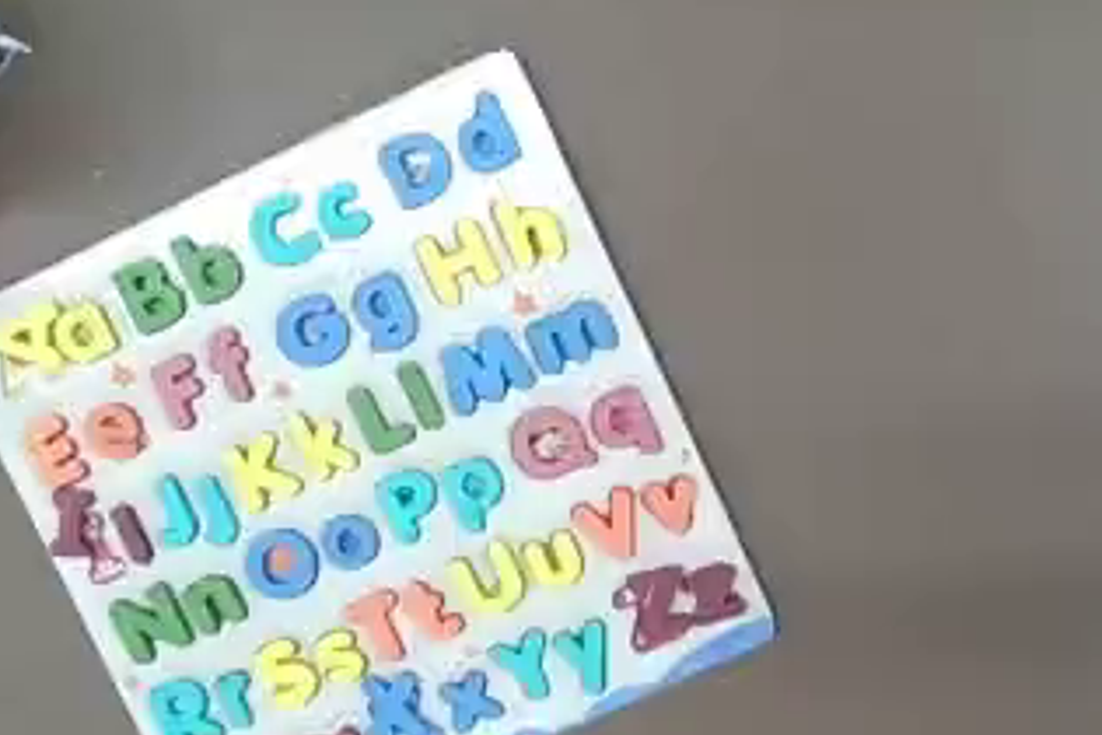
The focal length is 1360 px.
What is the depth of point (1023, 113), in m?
0.622
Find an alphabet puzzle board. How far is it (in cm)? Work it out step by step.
Position in the image: (341, 432)
Opposite edges: (77, 608), (644, 340)
Span in the image = sqrt((644 - 77)**2 + (608 - 340)**2) = 627 px
Actual span ~ 29.8 cm
Distance = focal length * actual span / span in the image = 1360 * 29.8 / 627 = 64.6 cm
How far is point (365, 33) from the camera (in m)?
0.619
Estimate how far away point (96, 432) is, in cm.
63.6
